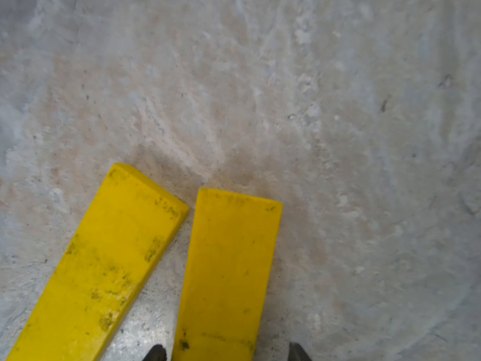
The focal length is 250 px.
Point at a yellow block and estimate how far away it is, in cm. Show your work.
Position in the image: (134, 219)
Edge pixels: (57, 266), (128, 309)
Apparent size = sqrt((128 - 57)**2 + (309 - 266)**2) = 83 px
Real size ~ 3.0 cm
Distance = focal length * real size / apparent size = 250 * 3.0 / 83 = 9.0 cm
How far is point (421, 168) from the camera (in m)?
0.096
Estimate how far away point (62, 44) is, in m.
0.099
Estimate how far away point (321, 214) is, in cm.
10.0
